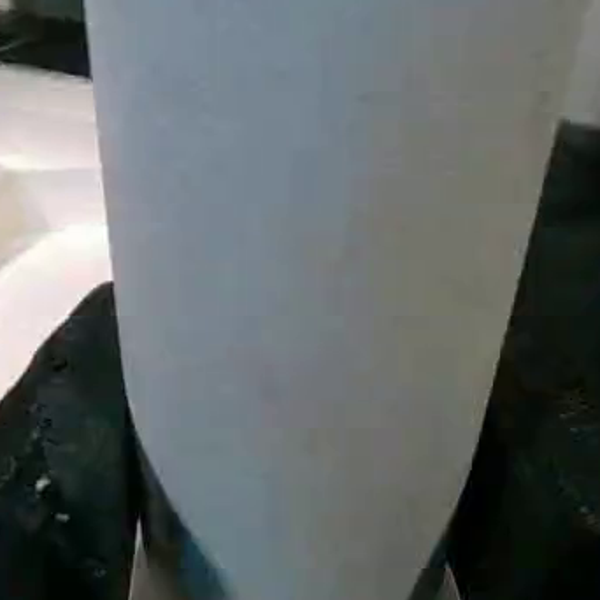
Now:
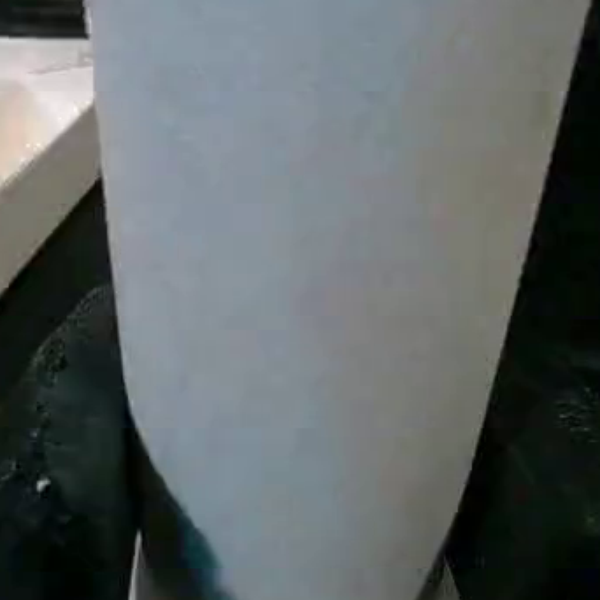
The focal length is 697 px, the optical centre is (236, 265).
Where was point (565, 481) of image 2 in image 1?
on the gripper
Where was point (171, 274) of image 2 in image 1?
moved
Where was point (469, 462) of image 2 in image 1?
on the gripper
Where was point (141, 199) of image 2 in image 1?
moved
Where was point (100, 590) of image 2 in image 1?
on the gripper
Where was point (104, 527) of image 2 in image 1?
on the gripper
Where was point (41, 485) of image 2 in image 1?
on the gripper
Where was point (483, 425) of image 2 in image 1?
on the gripper
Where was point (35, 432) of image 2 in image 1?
on the gripper
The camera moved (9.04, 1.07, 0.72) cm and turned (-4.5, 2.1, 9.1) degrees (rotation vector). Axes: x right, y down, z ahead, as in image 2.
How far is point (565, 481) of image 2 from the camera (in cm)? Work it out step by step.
In image 1: it moves with the camera, so can't triangulate
Depth ≈ 6.1 cm
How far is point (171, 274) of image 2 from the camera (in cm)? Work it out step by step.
In image 1: it moved, so can't triangulate
Depth ≈ 6.0 cm
